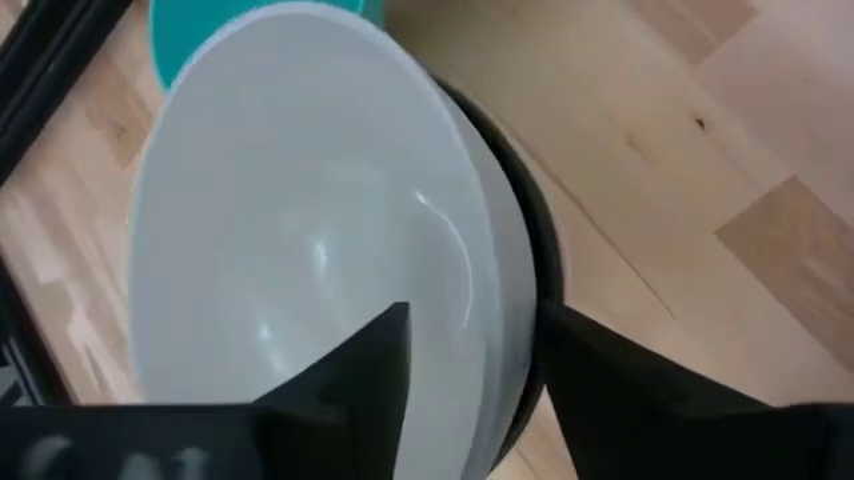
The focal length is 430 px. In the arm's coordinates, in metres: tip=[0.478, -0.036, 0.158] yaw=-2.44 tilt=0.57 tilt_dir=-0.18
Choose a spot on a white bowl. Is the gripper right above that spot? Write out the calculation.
White bowl: at (327, 208)
Where the gripper would land: (549, 295)
Error right in the picture: about -0.067 m
Error up in the picture: about 0.037 m
Picture right, in the arm's axes = (cos(yaw), sin(yaw)) = (cos(-2.44), sin(-2.44)) = (-0.764, -0.645)
Picture up, in the arm's axes = (-sin(yaw), cos(yaw)) = (0.645, -0.764)
Move = error right * picture right + error up * picture up = -0.067 * (-0.764, -0.645) + 0.037 * (0.645, -0.764) = (0.075, 0.015) m
New position = tip + move = (0.478, -0.036) + (0.075, 0.015) = (0.553, -0.021) m
Length of the move = sqrt(0.075^2 + 0.015^2) = 0.076 m
Lined up (within 0.02 m)? 0.076 >= 0.02, so no
